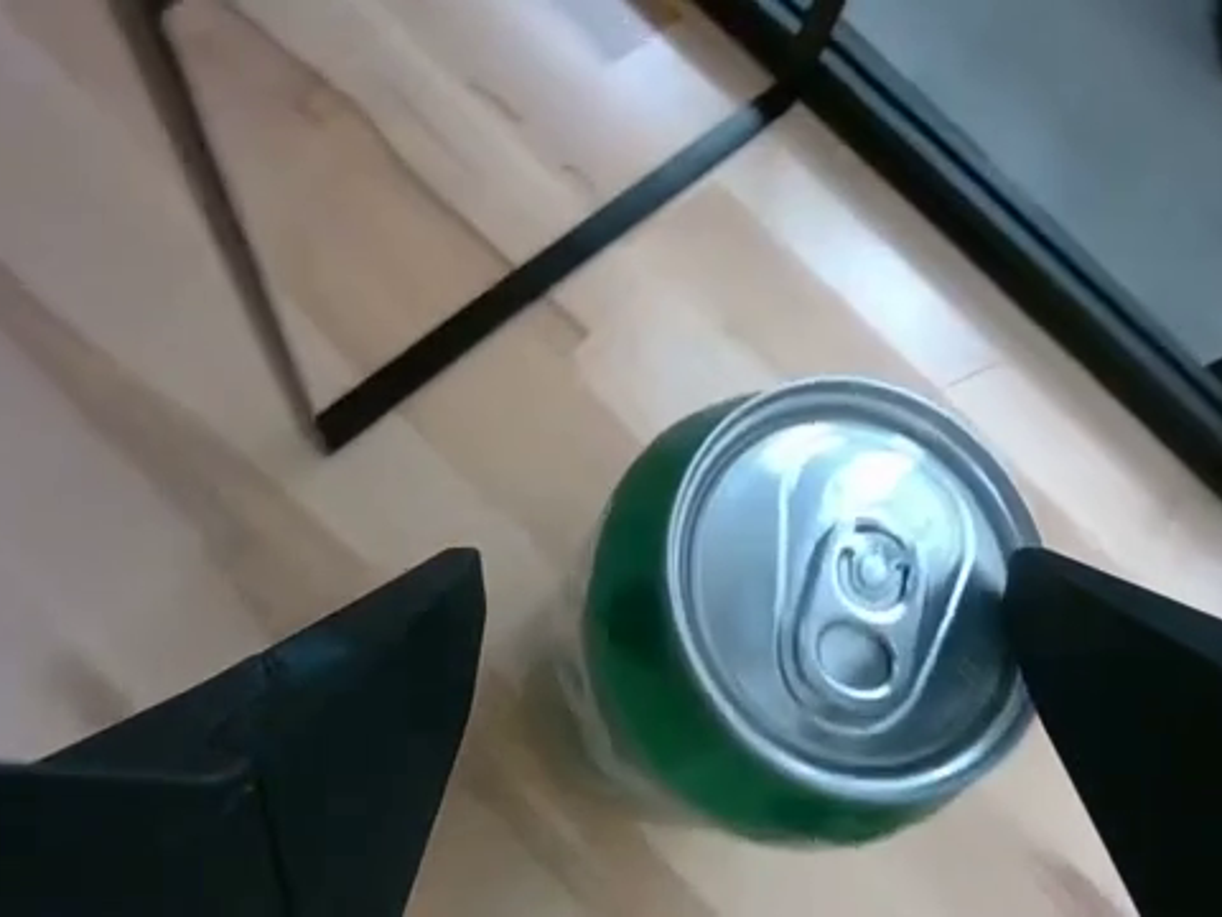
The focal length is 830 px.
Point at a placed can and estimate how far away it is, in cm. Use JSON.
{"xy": [798, 691], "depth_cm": 9.5}
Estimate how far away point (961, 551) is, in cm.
10.7
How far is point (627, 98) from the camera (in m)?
0.273
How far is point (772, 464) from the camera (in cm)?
10.4
